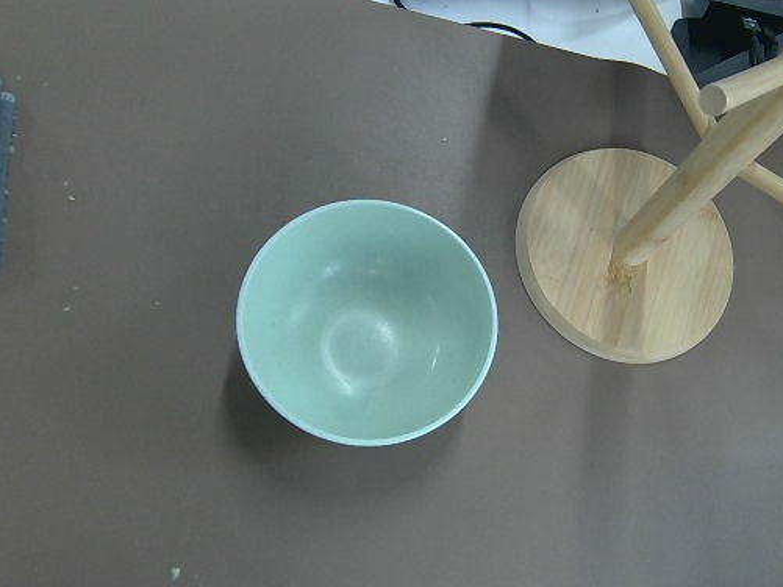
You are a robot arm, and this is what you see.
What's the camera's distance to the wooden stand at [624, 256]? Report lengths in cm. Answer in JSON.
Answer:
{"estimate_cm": 45.8}
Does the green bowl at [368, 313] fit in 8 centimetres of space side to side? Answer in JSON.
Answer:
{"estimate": false}
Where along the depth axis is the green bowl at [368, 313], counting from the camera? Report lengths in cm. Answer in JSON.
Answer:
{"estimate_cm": 42.0}
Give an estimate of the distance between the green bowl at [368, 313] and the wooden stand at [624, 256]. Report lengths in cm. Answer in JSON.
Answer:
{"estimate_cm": 16.5}
